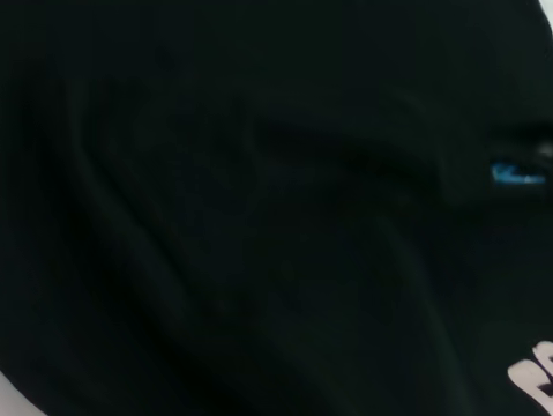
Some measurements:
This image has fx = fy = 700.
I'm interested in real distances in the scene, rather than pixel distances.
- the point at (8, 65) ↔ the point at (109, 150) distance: 0.05 m.
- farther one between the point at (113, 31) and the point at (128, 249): The point at (113, 31).
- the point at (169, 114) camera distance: 0.30 m.
